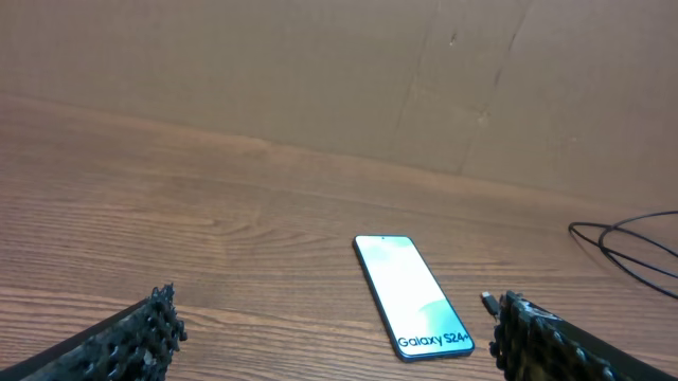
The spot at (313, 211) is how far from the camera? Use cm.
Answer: Approximately 44.5 cm.
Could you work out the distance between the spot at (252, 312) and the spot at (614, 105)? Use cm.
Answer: About 70.7 cm apart.
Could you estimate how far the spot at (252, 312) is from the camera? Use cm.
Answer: It's roughly 29.3 cm from the lens.
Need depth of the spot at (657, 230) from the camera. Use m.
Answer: It's about 0.639 m away.
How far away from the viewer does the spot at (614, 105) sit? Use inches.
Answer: Around 24.3 in.
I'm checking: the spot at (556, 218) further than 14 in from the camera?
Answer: yes
